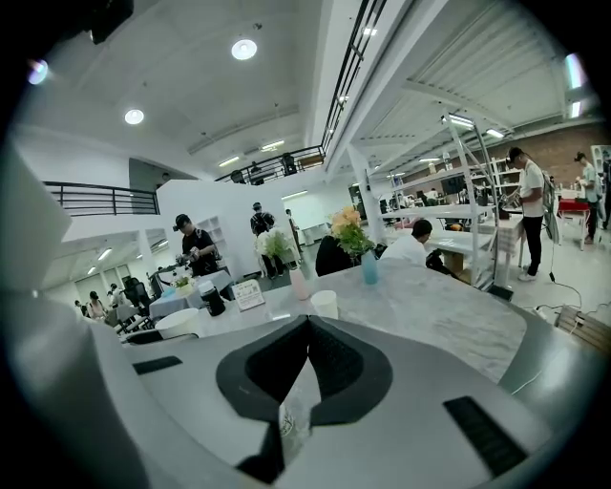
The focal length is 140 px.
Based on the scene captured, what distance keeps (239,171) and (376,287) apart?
19.383 feet

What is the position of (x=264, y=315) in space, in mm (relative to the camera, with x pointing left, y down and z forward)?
(167, 259, 499)

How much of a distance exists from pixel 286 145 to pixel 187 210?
481.4cm

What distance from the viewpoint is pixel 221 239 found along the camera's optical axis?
11.272 ft

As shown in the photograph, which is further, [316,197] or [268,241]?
[316,197]

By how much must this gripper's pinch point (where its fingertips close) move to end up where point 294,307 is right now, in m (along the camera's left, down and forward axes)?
(0.048, 0.169, 0.400)

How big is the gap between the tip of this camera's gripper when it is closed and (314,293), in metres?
0.478

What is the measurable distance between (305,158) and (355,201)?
2.597m

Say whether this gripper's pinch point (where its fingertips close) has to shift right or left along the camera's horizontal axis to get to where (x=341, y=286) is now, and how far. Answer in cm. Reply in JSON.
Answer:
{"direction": "right", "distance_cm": 13.4}

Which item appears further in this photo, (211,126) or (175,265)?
(211,126)

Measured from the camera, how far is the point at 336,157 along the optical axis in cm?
358.4

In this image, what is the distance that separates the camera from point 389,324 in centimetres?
29.8

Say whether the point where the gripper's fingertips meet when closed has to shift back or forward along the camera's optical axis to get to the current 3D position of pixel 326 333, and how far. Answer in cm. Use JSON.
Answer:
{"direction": "back", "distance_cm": 2.5}

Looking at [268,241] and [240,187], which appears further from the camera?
[240,187]

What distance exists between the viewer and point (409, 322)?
0.913 ft

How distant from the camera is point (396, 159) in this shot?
71.08 inches

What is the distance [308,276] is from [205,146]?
6.744 meters

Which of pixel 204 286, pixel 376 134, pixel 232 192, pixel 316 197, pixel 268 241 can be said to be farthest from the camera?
pixel 316 197

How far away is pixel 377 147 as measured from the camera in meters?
3.115

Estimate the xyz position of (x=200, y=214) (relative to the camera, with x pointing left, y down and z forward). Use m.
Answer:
(2.934, -0.874, 3.318)

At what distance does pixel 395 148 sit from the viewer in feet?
11.108

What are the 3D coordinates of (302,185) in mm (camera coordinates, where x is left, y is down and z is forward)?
(262, -2180, 4921)

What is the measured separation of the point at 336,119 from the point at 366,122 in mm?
1519

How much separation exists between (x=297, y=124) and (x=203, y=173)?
4682mm

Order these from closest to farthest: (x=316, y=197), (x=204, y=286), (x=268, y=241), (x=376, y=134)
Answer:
(x=268, y=241), (x=204, y=286), (x=376, y=134), (x=316, y=197)

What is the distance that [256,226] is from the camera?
10.048ft

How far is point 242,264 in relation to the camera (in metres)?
3.607
